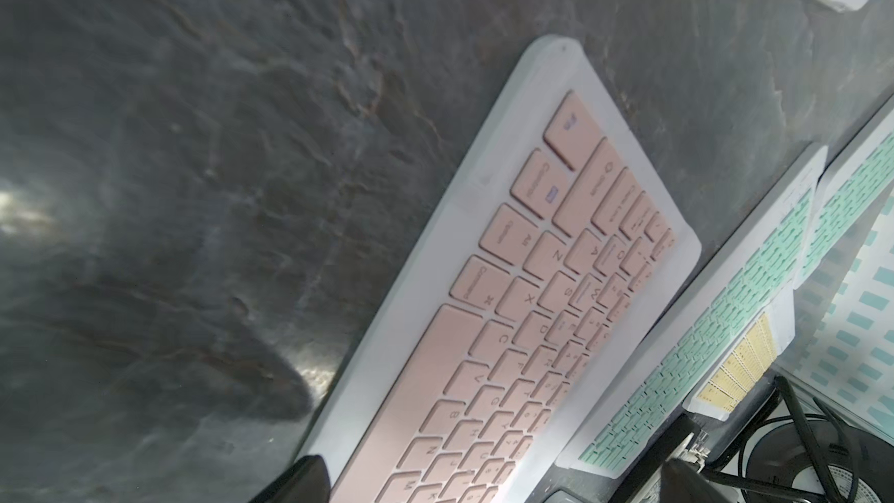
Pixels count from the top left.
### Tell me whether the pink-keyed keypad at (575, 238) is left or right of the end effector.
right

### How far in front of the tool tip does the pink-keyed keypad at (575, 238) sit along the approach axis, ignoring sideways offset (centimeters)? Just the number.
5.4

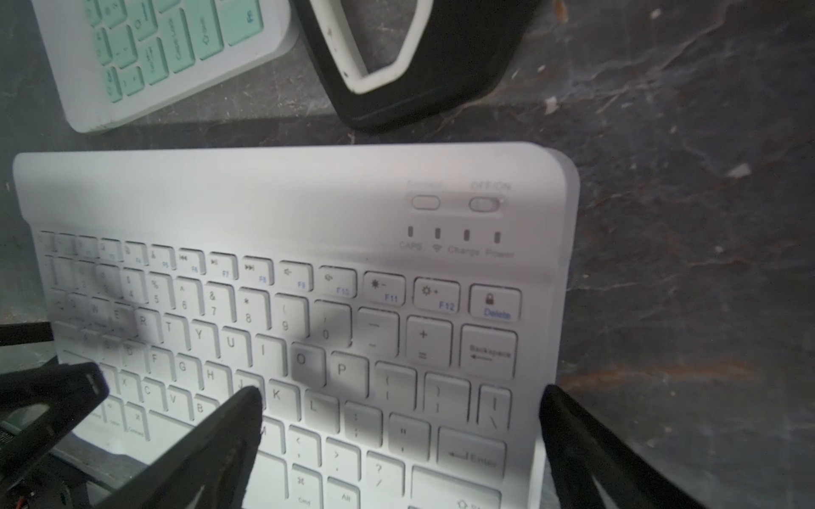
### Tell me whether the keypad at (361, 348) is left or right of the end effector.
left

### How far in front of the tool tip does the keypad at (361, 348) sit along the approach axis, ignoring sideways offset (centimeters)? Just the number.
1.2

